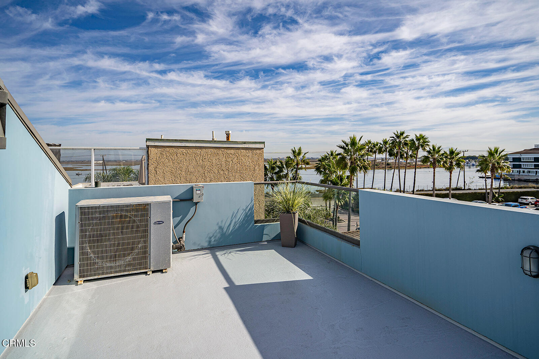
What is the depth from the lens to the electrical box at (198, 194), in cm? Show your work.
Opposite edges: (198, 184), (197, 202)
Physical size across the view ≈ 28.6 cm
Apparent size = √((198 − 197)² + (202 − 184)²) = 18 px
Focal length ≈ 270 px
Depth = focal length × physical size / apparent size = 270 × 28.6 / 18 = 429.0 cm
